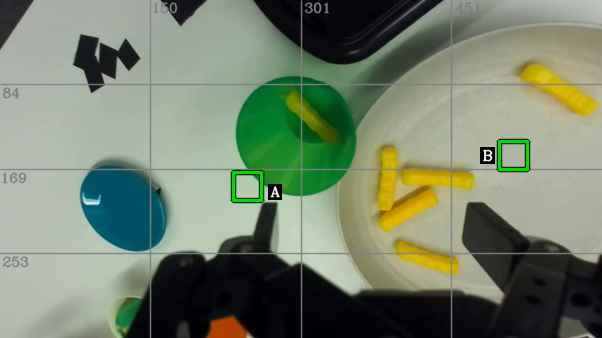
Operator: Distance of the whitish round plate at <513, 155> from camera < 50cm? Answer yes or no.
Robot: Yes.
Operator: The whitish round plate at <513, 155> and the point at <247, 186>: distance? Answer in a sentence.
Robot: The real-world distance between the whitish round plate at <513, 155> and the point at <247, 186> is approximately 22.3cm.
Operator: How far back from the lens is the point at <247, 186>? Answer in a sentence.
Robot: The point at <247, 186> is at a depth of 32.6cm.
